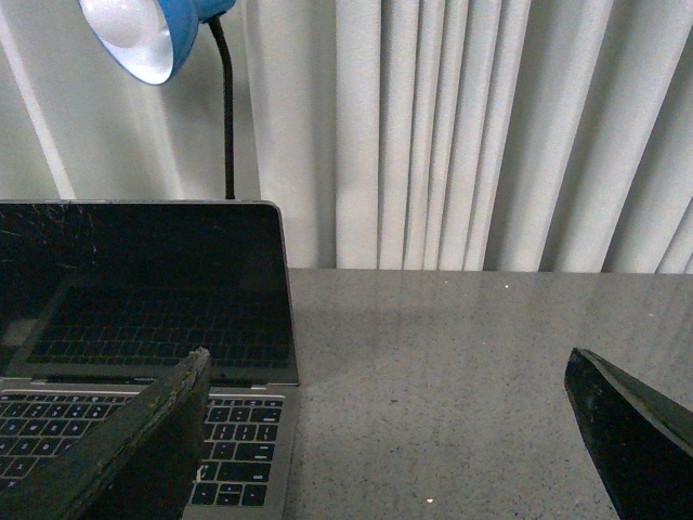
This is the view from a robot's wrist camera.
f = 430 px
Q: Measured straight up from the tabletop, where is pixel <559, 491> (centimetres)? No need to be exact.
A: Around 0 cm
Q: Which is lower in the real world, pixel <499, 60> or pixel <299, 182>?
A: Pixel <299, 182>
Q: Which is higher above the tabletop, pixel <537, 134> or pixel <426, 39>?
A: Pixel <426, 39>
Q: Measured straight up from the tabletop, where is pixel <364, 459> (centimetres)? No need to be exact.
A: Around 0 cm
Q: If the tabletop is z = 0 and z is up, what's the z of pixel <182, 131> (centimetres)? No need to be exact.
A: Around 20 cm
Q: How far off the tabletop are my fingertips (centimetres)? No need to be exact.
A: Around 26 cm
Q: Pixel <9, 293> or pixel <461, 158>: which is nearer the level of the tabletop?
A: Pixel <9, 293>
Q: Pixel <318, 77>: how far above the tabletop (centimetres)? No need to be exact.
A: Around 26 cm
